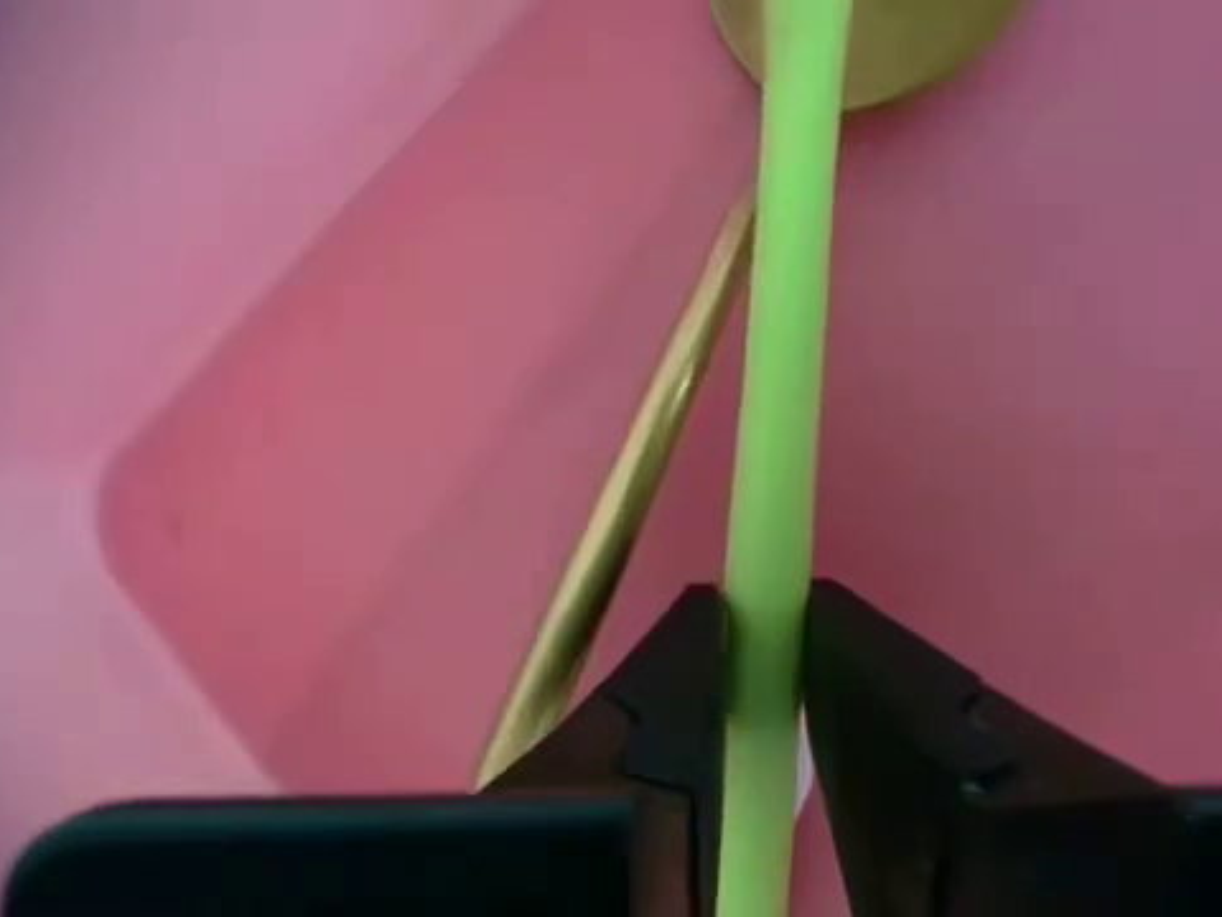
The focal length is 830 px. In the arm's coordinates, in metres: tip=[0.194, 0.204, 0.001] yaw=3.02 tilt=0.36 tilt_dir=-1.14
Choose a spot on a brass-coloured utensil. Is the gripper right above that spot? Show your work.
Brass-coloured utensil: pixel (622, 520)
Where the gripper would land: (752, 611)
Error right in the image ≈ -0.020 m
Error up in the image ≈ 0.011 m
Image right, in the arm's axes = (cos(yaw), sin(yaw)) = (cos(3.02), sin(3.02)) = (-0.993, 0.121)
Image up, in the arm's axes = (-sin(yaw), cos(yaw)) = (-0.121, -0.993)
Move = error right · image right + error up · image up = -0.020 · (-0.993, 0.121) + 0.011 · (-0.121, -0.993) = (0.019, -0.013) m
New position = tip + move = (0.194, 0.204) + (0.019, -0.013) = (0.213, 0.191) m
Length of the move = √(0.019² + (-0.013)²) = 0.023 m
Lined up (within 0.02 m)? 0.023 ≥ 0.02, so no
